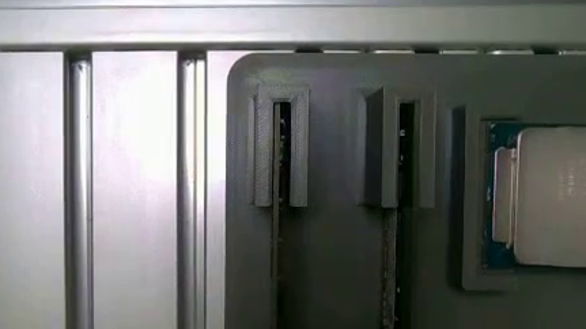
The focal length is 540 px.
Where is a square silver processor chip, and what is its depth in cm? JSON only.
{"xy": [571, 197], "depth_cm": 15.8}
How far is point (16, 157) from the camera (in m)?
0.18
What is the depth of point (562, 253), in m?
0.16
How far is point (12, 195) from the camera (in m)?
0.19
